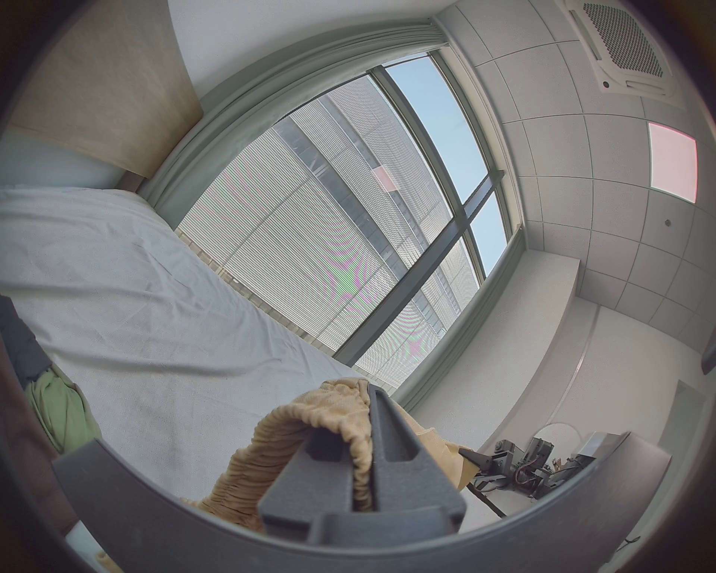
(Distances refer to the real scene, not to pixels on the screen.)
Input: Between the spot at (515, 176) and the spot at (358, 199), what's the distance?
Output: 1.84 m
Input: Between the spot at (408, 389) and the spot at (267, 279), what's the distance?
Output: 1.52 m
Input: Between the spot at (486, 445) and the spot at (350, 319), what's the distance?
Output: 1.82 m
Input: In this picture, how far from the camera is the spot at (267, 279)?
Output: 1.06 m
